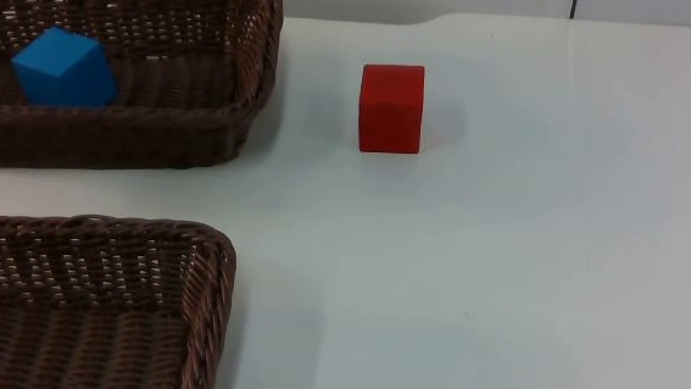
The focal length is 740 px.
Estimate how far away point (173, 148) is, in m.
0.565
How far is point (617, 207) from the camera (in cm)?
55.0
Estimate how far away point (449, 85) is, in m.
0.655
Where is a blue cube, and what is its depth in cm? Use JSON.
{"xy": [63, 71], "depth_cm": 56.3}
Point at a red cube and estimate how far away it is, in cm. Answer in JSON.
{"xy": [391, 89], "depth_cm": 57.0}
